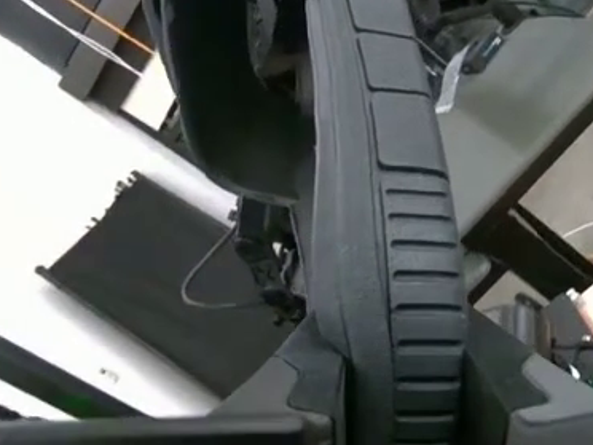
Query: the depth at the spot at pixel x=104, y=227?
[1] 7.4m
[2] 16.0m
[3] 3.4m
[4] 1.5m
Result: [3] 3.4m
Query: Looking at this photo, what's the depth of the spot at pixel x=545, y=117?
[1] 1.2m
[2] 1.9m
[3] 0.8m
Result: [3] 0.8m
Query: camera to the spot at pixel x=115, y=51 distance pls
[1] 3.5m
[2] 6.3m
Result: [1] 3.5m
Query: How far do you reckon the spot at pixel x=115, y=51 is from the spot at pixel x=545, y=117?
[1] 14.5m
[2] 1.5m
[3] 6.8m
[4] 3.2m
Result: [4] 3.2m
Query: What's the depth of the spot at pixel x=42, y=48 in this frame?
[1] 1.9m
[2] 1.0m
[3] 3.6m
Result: [3] 3.6m
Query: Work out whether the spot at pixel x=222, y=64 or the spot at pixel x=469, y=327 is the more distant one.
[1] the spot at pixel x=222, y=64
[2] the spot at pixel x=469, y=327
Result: [1] the spot at pixel x=222, y=64
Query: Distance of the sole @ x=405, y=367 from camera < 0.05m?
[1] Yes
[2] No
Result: [2] No
